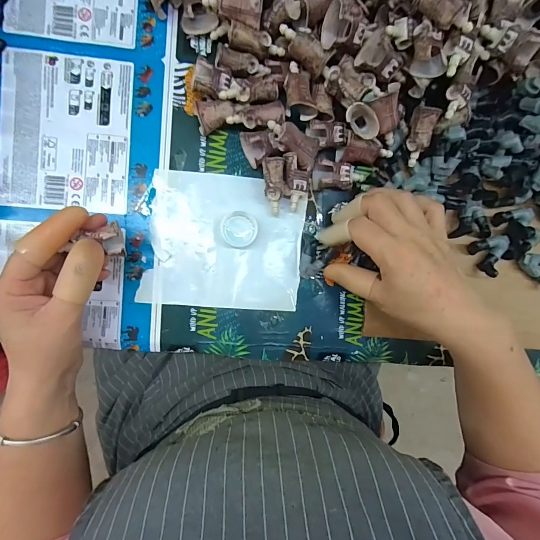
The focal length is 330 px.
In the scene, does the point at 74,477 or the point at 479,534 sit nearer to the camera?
the point at 479,534

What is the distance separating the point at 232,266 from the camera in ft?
0.989

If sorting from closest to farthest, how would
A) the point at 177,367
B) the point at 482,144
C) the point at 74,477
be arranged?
the point at 74,477 < the point at 482,144 < the point at 177,367

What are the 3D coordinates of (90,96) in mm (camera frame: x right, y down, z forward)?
(-158, -152, 286)

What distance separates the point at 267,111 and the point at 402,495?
0.295 metres

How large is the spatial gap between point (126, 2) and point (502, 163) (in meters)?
0.369

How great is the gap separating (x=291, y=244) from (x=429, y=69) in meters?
0.184

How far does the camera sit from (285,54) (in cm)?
29.6

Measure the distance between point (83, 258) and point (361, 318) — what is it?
0.813ft

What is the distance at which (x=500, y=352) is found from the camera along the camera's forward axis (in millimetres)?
246

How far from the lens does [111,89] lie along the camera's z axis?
28.9cm

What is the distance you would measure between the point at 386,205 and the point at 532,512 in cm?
25.0

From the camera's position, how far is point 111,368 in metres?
0.403

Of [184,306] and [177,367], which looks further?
[177,367]

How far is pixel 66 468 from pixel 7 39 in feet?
1.218

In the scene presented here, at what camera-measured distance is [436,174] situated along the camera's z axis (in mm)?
315

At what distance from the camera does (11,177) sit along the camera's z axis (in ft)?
0.912

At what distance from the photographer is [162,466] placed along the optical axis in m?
0.213

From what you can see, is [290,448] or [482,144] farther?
[482,144]

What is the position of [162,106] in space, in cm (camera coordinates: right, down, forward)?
(-9.7, -14.7, 29.6)

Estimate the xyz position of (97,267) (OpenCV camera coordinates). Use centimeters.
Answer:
(-12.9, -0.2, 24.0)

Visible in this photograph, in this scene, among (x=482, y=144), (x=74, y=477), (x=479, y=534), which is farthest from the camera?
(x=482, y=144)

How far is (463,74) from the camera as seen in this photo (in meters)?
0.290
